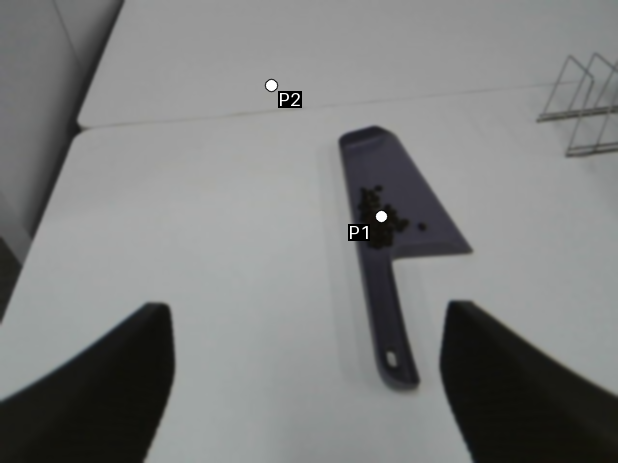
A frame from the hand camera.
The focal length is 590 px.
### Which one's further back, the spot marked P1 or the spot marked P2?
The spot marked P2

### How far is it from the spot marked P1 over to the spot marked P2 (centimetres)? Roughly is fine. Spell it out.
Seventeen centimetres

